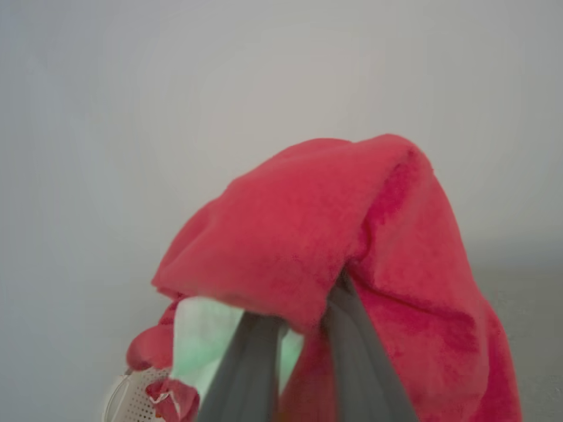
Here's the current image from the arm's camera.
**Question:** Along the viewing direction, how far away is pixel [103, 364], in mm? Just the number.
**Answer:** 649

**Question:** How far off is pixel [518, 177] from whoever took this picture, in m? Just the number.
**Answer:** 0.440

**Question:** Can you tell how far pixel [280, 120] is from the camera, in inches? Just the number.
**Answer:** 18.6

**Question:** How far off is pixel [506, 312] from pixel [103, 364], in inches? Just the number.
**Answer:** 30.9

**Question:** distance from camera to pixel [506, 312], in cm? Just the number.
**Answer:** 40.5

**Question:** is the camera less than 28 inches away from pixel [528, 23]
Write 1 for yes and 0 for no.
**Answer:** 1

